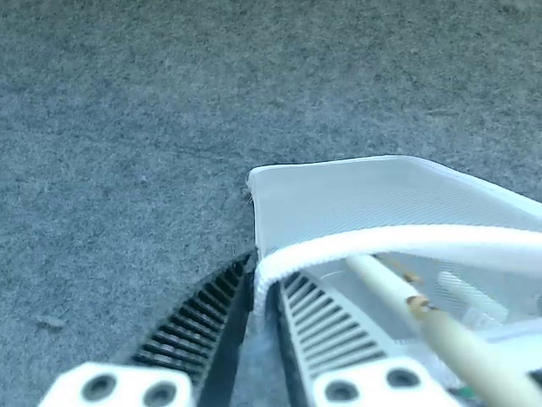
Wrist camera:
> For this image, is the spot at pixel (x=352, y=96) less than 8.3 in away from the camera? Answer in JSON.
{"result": false}
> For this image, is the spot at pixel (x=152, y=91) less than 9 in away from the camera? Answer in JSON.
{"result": false}
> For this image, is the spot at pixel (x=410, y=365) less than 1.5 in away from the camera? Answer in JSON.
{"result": false}
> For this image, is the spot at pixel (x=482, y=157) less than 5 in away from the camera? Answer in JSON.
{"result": false}
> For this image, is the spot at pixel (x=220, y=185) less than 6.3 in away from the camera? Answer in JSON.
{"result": false}
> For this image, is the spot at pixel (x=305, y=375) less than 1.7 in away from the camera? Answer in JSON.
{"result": false}
